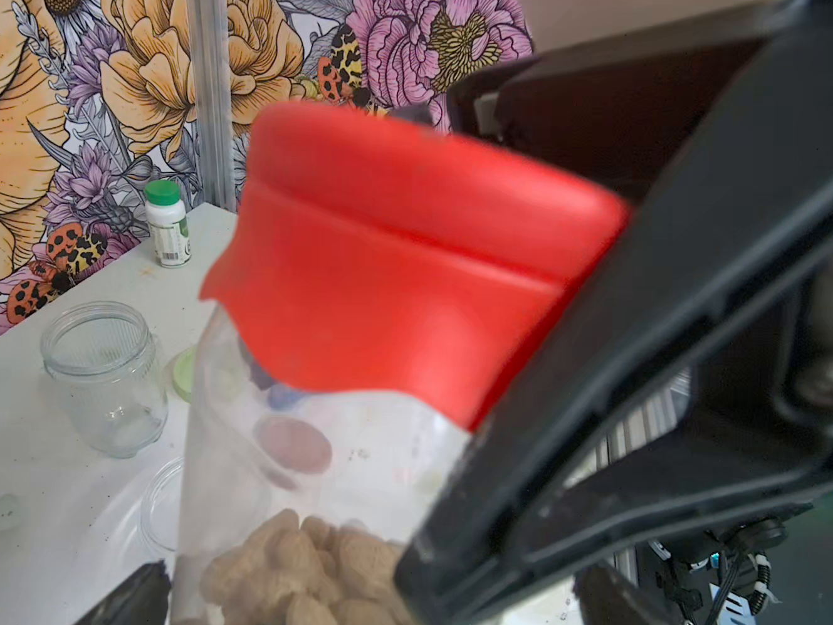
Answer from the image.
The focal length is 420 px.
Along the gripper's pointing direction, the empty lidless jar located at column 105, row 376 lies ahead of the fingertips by 22.5 centimeters.
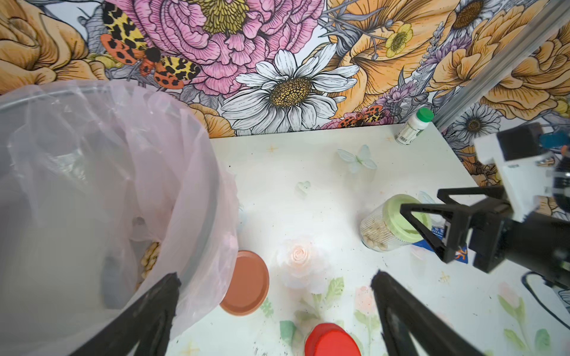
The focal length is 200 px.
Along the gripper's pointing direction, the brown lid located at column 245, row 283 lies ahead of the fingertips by 13.1 centimeters.
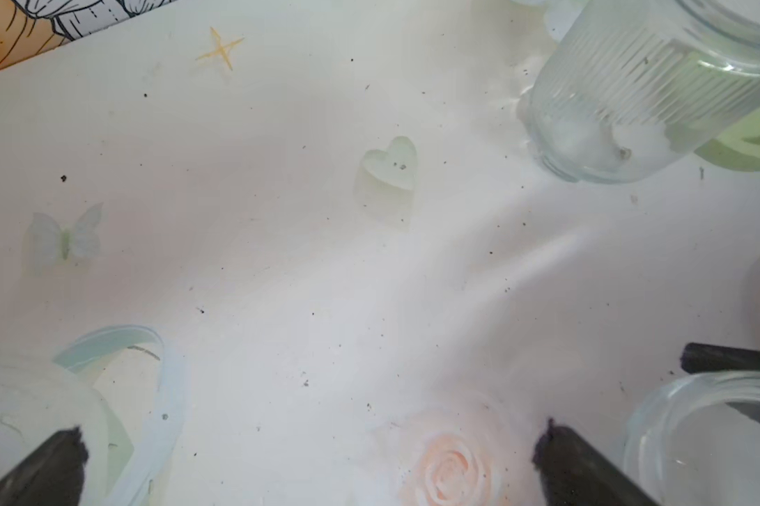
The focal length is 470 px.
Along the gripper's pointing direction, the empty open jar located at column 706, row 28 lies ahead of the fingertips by 10.7 centimeters.
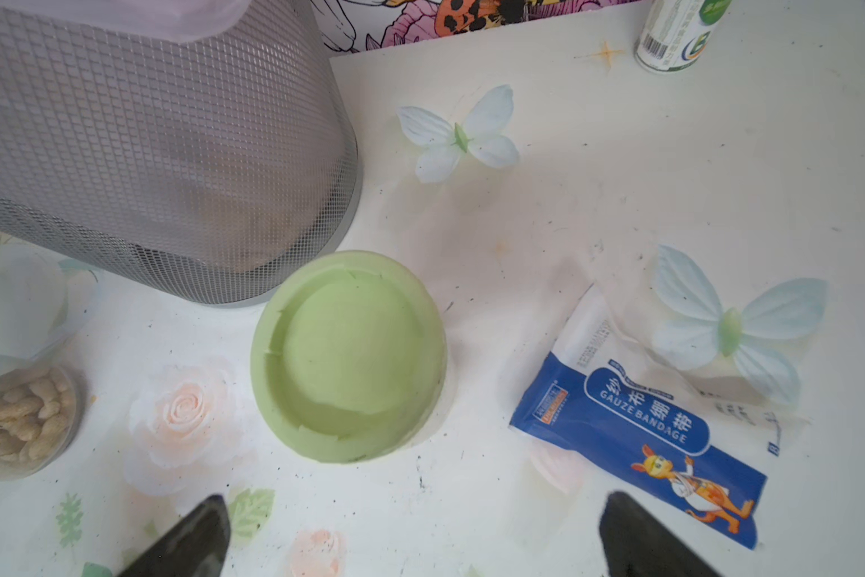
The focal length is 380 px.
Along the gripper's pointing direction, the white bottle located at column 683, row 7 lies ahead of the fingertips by 26.6 centimeters.
